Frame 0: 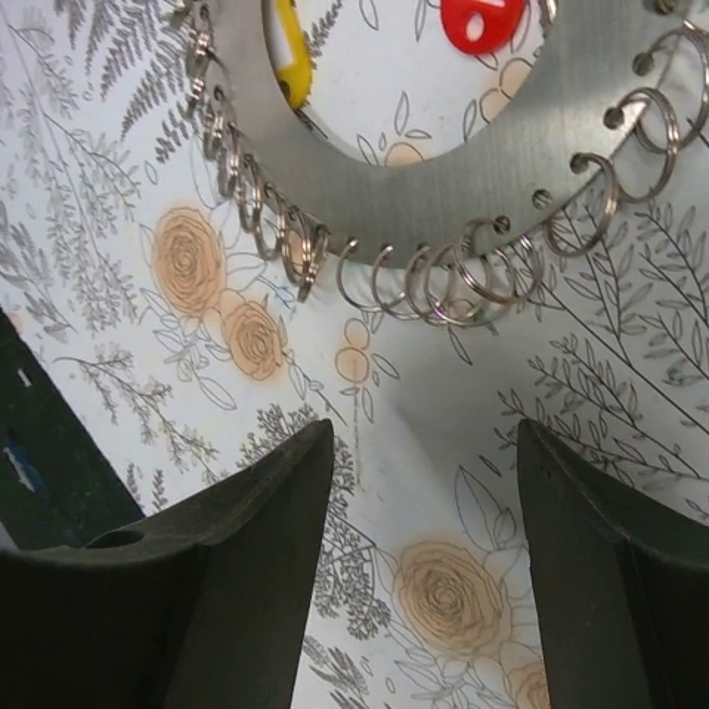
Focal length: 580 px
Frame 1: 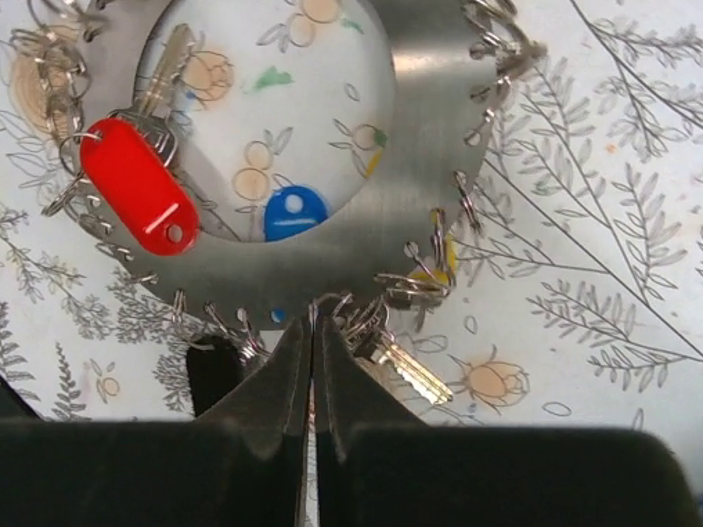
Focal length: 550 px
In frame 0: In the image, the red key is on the right.
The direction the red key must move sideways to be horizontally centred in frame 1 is right.
